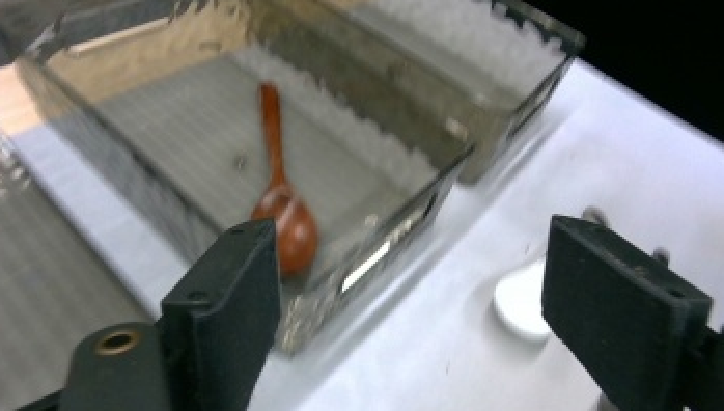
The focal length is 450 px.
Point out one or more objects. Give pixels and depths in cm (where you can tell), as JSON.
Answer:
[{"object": "white ceramic spoon", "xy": [521, 302], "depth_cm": 28.1}, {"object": "brown wooden spoon", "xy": [285, 221]}]

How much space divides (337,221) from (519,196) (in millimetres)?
153

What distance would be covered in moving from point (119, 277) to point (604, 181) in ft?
1.25

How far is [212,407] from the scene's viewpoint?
7.0cm

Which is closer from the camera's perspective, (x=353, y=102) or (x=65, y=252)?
(x=65, y=252)

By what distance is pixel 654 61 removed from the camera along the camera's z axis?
0.65 m

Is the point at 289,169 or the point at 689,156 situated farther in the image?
the point at 689,156

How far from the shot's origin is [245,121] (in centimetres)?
35.4

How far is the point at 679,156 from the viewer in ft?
1.42

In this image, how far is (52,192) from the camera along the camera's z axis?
0.939 ft

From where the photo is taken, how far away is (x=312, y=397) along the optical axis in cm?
23.9

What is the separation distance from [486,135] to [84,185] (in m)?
0.27

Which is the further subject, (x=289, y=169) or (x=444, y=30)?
(x=444, y=30)

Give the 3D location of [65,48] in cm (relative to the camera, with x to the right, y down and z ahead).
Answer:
(-20.1, -10.6, 31.3)

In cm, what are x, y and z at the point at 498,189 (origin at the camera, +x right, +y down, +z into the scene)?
(11.0, -1.2, 35.9)

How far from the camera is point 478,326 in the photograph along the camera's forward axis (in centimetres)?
28.2

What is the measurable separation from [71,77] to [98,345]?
0.33 m

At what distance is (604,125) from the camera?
43.9cm
